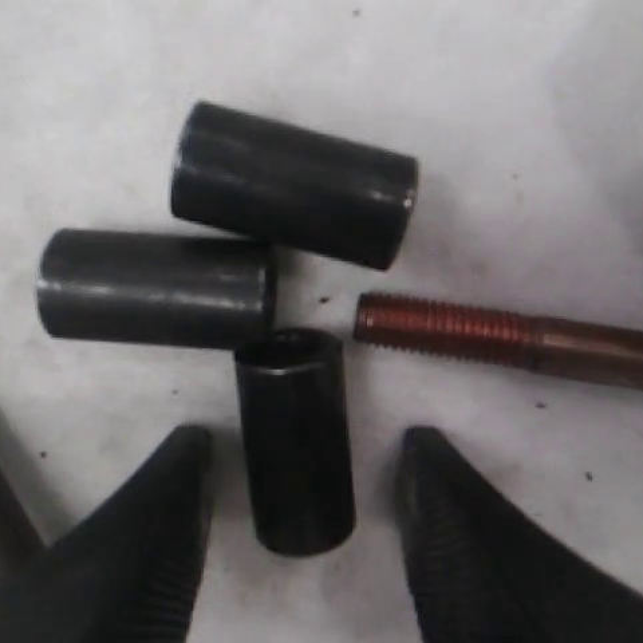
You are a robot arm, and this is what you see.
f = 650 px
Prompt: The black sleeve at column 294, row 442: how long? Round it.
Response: 0.04 m

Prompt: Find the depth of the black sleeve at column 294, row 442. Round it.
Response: 0.10 m

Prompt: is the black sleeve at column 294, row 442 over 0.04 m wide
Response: no

